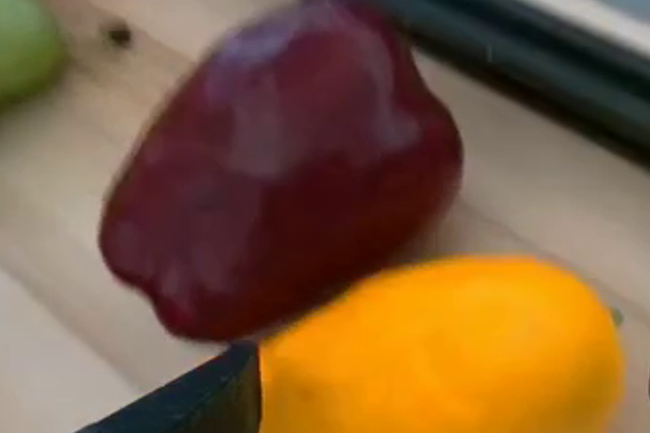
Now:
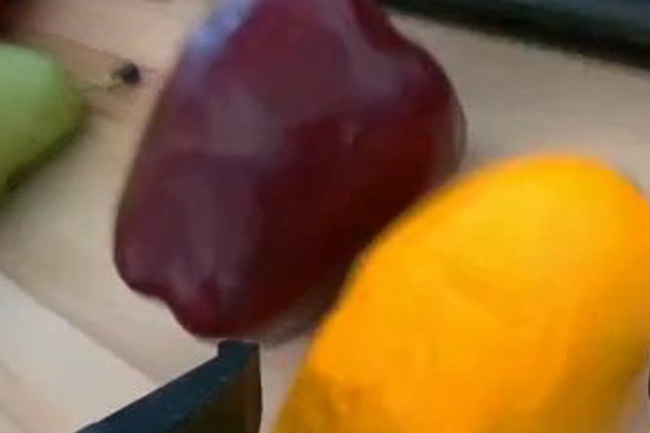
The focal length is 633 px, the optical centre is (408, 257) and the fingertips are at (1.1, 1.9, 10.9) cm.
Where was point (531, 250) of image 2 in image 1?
[515, 349]
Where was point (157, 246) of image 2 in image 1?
[150, 241]
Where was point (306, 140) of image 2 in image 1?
[322, 172]
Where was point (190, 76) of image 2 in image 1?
[220, 85]
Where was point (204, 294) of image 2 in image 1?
[191, 297]
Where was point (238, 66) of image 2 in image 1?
[273, 89]
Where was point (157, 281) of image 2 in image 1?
[145, 275]
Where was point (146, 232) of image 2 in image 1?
[140, 225]
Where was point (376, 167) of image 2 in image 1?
[379, 207]
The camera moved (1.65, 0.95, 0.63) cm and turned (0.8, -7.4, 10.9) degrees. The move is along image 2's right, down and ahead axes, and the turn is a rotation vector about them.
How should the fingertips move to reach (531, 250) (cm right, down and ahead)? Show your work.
Same point in image 1: (515, 349)
Lens distortion: small
With the camera's turn undone = (515, 349) rotated by (-0.8, 7.4, -10.9) degrees = (618, 331)
Parallax in x = 618 − 531 = 87 px
Pixels from centre = 618 − 408 = 210 px
Depth = (focal length × move right − pixels from centre × move ahead) ÷ parallax = (633 × 1.65 − 210 × 0.63) ÷ 87 = (1044.45 − 132.3) ÷ 87 = 912.15 ÷ 87 = 10.5 cm
Right of the camera = (x − centre x) × depth ÷ focal length = (531 − 408) × 10.5 ÷ 633 = 2.0 cm
Down from the camera = (y − centre y) × depth ÷ focal length = (250 − 257) × 10.5 ÷ 633 = -0.1 cm
Offset = (right, down, depth) − fingertips = (2.0, -0.1, 10.5) − (1.1, 1.9, 10.9) = (0.9, -2.0, -0.4) cm
Is that point where the fingertips would close? no
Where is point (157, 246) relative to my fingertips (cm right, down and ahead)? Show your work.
Same point in image 1: (150, 241)
Lens distortion: small
With the camera's turn undone = (150, 241) rotated by (-0.8, 7.4, -10.9) degrees = (243, 290)
Parallax in x = 243 − 157 = 86 px
Pixels from centre = 243 − 408 = -165 px
Depth = (focal length × move right − pixels from centre × move ahead) ÷ parallax = (633 × 1.65 − (-165) × 0.63) ÷ 86 = (1044.45 − (-103.95)) ÷ 86 = 1148.4 ÷ 86 = 13.4 cm
Right of the camera = (x − centre x) × depth ÷ focal length = (157 − 408) × 13.4 ÷ 633 = -5.3 cm
Down from the camera = (y − centre y) × depth ÷ focal length = (246 − 257) × 13.4 ÷ 633 = -0.2 cm
Offset = (right, down, depth) − fingertips = (-5.3, -0.2, 13.4) − (1.1, 1.9, 10.9) = (-6.4, -2.1, 2.5) cm
Is that point where the fingertips would close? no
